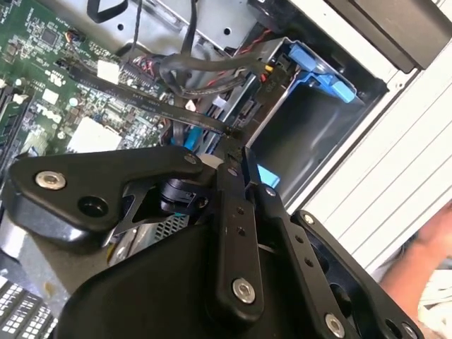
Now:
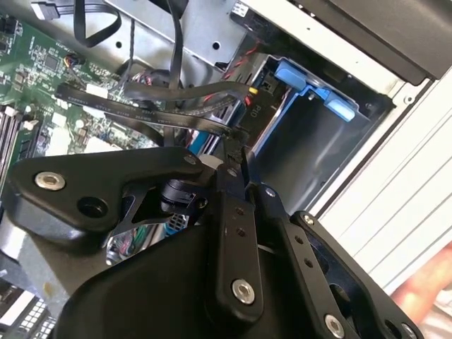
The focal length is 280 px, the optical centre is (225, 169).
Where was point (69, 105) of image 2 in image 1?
[63, 82]
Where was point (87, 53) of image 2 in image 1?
[88, 31]
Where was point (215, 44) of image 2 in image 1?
[226, 30]
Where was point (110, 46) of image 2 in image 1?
[112, 27]
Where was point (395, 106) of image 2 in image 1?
[388, 90]
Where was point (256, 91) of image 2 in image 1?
[271, 69]
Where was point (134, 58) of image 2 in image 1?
[137, 41]
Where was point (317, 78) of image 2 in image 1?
[323, 62]
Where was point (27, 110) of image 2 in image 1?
[17, 83]
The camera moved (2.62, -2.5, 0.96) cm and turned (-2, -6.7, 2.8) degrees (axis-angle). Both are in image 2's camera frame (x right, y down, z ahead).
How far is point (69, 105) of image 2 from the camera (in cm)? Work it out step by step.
Same point in image 1: (63, 82)
Lens distortion: small
Corrected for the turn = (63, 82) rotated by (2, 6.7, -2.8) degrees = (99, 84)
Parallax in x = 99 - 69 = 30 px
Pixels from centre = 99 - 225 = -126 px
Depth = (focal length × move right - pixels from centre × move ahead) / parallax = (280 × 2.62 - (-126) × 0.96) / 30 = (733.6 - (-120.96)) / 30 = 854.56 / 30 = 28.5 cm
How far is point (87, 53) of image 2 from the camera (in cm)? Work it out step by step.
Same point in image 1: (88, 31)
Lens distortion: small
Corrected for the turn = (88, 31) rotated by (2, 6.7, -2.8) degrees = (118, 32)
Parallax in x = 118 - 87 = 31 px
Pixels from centre = 118 - 225 = -107 px
Depth = (focal length × move right - pixels from centre × move ahead) / parallax = (280 × 2.62 - (-107) × 0.96) / 31 = (733.6 - (-102.72)) / 31 = 836.32 / 31 = 27.0 cm
